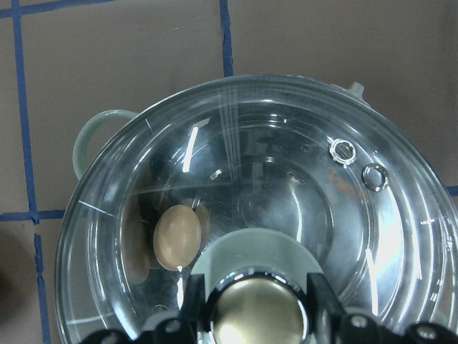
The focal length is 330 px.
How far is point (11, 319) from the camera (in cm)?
39.5
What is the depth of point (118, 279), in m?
0.242
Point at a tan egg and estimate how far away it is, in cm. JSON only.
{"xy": [177, 236], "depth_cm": 28.0}
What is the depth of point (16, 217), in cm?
39.0
